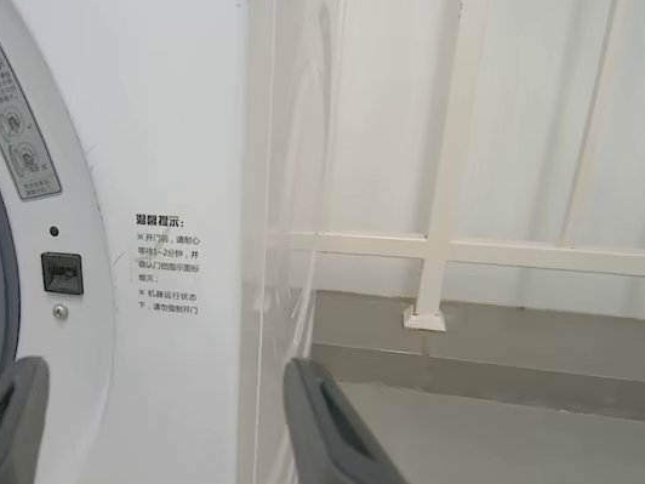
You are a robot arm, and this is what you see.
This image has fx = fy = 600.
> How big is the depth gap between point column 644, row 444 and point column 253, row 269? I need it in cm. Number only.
80.0
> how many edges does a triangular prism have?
Nine
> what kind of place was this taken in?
It looks like a balcony or similar spot with a railing along the edge.
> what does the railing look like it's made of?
Painted metal
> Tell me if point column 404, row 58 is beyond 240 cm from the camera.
no
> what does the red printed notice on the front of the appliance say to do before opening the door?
The notice is printed in black, not red, and it says to wait 1-2 minutes and check that the door lock icon is off.
